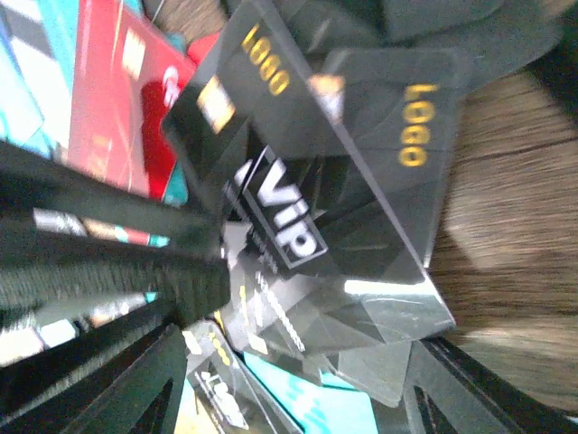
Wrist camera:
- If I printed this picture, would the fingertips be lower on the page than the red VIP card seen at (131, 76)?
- Yes.
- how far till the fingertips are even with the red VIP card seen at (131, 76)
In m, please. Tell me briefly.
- 0.045 meters ahead.
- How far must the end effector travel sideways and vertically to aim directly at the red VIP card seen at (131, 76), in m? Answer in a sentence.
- Shift 0.051 meters to the left and 0.065 meters up.
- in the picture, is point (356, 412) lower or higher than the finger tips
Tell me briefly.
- Point (356, 412) is lower in the picture.
